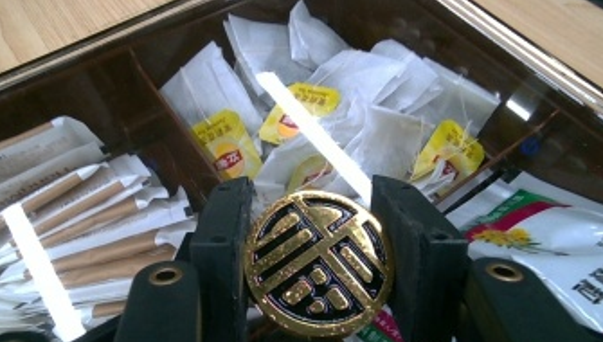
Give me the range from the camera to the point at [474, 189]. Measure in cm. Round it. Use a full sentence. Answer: The image puts the point at [474, 189] at a depth of 17 centimetres.
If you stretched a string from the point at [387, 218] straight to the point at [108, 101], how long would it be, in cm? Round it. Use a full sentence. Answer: distance from the point at [387, 218] to the point at [108, 101] is roughly 14 centimetres
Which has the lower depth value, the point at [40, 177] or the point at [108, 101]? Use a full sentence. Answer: Between the point at [40, 177] and the point at [108, 101], the lens is nearest to the point at [40, 177].
